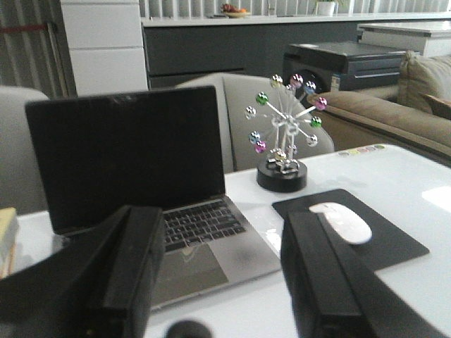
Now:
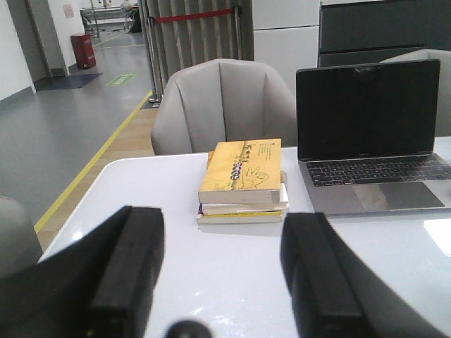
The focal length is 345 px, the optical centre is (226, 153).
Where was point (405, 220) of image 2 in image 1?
[176, 316]
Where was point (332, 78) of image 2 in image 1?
[82, 113]
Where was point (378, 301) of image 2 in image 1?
on the gripper
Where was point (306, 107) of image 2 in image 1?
[51, 156]
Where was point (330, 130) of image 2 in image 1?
[93, 184]
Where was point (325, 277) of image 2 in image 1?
on the gripper
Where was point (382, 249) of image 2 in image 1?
out of view
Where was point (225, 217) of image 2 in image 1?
out of view
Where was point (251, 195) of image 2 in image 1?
out of view
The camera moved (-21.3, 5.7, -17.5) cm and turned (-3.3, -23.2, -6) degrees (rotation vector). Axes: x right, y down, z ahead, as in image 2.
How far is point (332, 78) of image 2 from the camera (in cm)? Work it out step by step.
Match in image 1: (82, 113)
Lens distortion: small
Without the rotation = (82, 113) rotated by (3.3, 23.2, 6) degrees = (234, 89)
Parallax in x = 234 - 332 = -98 px
Pixels from centre = 234 - 226 = 8 px
Depth = (focal length × move right - pixels from centre × move ahead) / parallax = (345 × (-21.3) - 8 × (-17.5)) / (-98) = (-7348.5 - (-140)) / (-98) = -7208.5 / (-98) = 73.6 cm
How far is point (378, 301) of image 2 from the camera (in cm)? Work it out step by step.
Match in image 1: it moves with the camera, so can't triangulate
Depth ≈ 7.2 cm
